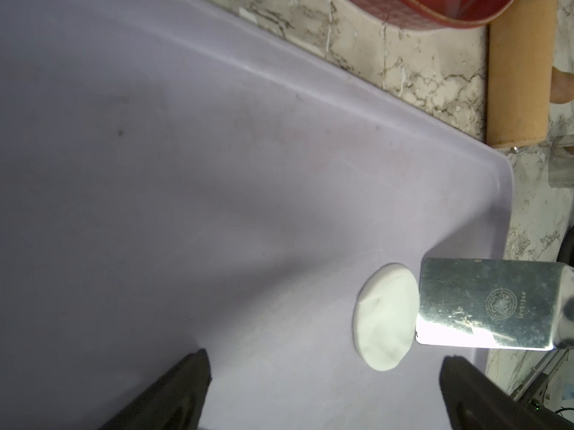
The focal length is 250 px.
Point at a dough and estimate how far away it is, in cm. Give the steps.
Position in the image: (388, 299)
Endpoints: (377, 370), (393, 263)
Apparent size = √((393 - 377)² + (370 - 263)²) = 108 px
True size ≈ 6.5 cm
Depth = focal length × true size / apparent size = 250 × 6.5 / 108 = 15.0 cm
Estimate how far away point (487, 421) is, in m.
0.070
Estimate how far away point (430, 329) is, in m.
0.175
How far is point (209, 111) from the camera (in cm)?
9.0
